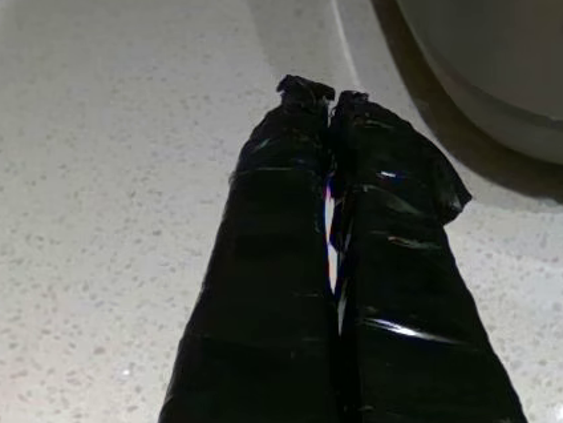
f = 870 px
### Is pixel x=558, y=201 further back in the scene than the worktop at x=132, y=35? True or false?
false

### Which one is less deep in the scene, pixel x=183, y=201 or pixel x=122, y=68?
pixel x=183, y=201

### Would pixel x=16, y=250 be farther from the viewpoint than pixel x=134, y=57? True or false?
false

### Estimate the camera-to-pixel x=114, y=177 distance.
42.4 cm

